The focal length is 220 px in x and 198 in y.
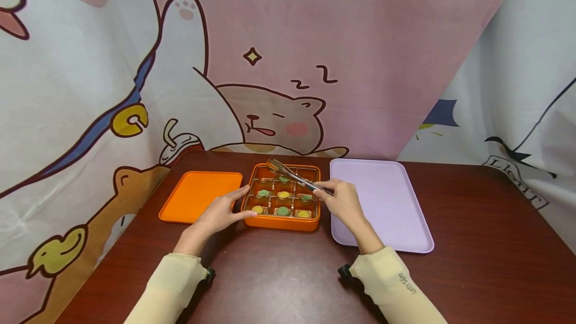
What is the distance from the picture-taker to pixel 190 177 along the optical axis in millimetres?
634

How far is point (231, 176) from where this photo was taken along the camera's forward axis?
2.102ft

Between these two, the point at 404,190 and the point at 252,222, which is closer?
the point at 252,222

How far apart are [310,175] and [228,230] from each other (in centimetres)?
26.2

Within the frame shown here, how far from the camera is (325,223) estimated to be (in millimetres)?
527

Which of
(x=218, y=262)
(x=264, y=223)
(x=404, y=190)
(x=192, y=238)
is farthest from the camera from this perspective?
(x=404, y=190)

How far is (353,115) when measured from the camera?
0.57 metres

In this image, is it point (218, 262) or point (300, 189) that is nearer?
point (218, 262)

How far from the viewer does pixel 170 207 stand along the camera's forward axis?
21.99 inches

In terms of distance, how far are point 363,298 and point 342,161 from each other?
1.267 feet

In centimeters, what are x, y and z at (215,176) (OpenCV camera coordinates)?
(-21.4, 4.9, 63.8)

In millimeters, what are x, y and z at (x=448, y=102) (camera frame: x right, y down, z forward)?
(365, -149, 504)

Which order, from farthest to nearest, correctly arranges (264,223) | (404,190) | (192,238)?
(404,190), (264,223), (192,238)

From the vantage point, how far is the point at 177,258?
367 mm

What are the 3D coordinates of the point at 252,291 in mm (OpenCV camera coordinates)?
(-69, 279, 419)

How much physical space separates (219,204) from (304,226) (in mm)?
195

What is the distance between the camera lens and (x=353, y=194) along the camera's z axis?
0.43m

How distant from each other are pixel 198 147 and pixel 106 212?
1.134 ft

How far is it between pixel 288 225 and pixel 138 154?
42.2 cm

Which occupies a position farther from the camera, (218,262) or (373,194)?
(373,194)

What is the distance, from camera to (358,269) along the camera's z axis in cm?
36.6

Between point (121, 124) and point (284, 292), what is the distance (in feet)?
1.73

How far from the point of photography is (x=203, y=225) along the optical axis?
0.42 m
